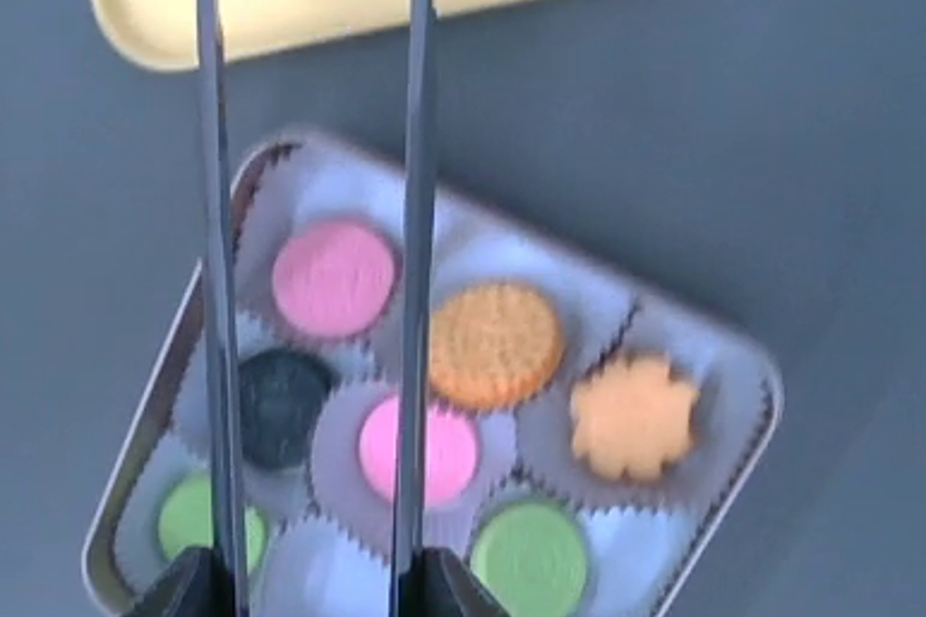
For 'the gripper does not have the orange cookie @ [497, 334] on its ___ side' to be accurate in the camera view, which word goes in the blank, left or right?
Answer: Left.
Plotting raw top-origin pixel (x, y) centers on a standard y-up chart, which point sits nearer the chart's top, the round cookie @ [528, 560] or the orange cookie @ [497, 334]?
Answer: The round cookie.
